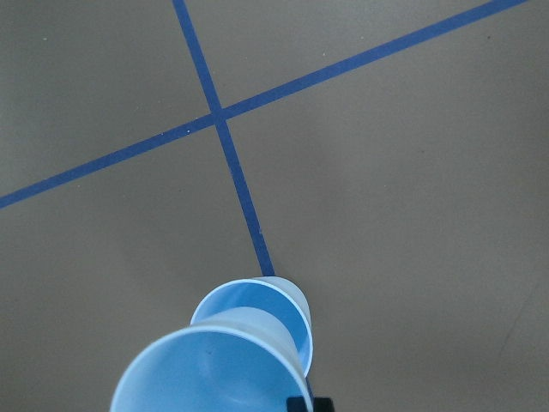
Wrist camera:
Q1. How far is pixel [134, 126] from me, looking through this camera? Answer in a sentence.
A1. It's 34.4 cm away.

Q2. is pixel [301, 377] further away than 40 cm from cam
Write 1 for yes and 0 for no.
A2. 0

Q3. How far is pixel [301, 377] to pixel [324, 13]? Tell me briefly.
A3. Best guess: 27.2 cm.

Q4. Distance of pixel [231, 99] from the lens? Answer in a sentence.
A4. I'd say 33.0 cm.

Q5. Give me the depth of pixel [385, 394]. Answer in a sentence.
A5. I'd say 30.3 cm.

